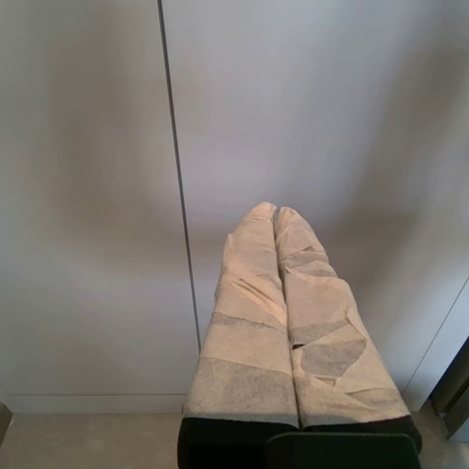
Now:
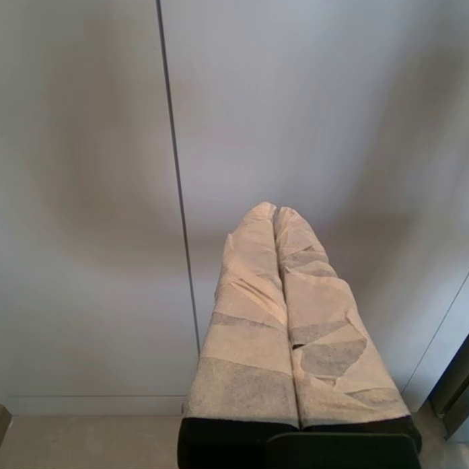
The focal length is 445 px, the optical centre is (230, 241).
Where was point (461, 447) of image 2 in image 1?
[463, 447]
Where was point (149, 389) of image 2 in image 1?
[150, 388]
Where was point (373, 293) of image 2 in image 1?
[374, 293]
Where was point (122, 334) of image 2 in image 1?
[122, 333]
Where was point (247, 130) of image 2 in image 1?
[248, 130]
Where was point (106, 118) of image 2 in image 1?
[107, 118]
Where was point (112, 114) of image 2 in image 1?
[113, 114]
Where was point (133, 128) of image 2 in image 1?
[134, 128]
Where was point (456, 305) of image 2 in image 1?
[458, 306]
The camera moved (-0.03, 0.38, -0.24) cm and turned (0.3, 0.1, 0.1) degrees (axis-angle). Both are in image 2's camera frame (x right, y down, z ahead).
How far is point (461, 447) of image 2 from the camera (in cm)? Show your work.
Match in image 1: (463, 447)
Lens distortion: small
Corrected for the turn = (463, 447) rotated by (-0.3, -0.1, -0.1) degrees = (463, 449)
Parallax in x = 463 − 461 = 2 px, too small to triangulate
Estimated depth ≈ 102.8 cm
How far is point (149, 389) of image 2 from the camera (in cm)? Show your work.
Match in image 1: (150, 388)
Lens distortion: small
Corrected for the turn = (150, 388) rotated by (-0.3, -0.1, -0.1) degrees = (149, 391)
Parallax in y = 391 − 389 = 2 px, too small to triangulate
Estimated depth ≈ 98.5 cm
